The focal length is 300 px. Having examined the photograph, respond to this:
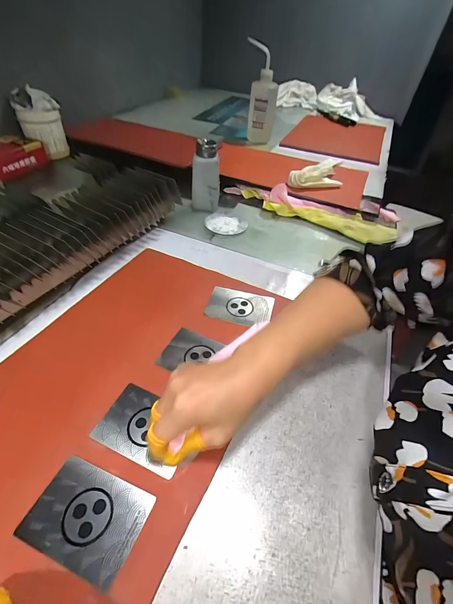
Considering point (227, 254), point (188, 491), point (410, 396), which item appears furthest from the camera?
point (227, 254)

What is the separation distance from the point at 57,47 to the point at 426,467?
1.640m

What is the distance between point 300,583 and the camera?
0.722 ft

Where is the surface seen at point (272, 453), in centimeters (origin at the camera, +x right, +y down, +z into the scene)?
(4.4, 14.5, 28.6)

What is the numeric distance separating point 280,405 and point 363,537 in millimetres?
125

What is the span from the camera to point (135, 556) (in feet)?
0.727

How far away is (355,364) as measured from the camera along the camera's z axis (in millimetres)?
366

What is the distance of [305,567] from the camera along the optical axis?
226mm

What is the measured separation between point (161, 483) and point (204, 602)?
0.082 metres

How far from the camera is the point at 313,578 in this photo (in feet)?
0.729

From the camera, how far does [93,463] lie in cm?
26.2

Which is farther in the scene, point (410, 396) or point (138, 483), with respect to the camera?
point (138, 483)

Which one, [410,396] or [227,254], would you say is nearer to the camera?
[410,396]

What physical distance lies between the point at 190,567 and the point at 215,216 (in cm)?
54.1

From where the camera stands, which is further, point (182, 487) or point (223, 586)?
point (182, 487)

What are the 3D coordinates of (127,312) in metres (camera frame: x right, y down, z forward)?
(-0.133, 0.013, 0.399)

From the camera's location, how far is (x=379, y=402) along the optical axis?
0.336 m

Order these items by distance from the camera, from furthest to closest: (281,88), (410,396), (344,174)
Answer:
(281,88)
(344,174)
(410,396)

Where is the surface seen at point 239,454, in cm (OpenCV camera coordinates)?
(1.2, 14.5, 28.5)

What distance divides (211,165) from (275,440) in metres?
0.489

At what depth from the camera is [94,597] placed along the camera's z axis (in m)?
0.204

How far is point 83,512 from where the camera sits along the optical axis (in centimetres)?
23.7

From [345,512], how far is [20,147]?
2.984 ft
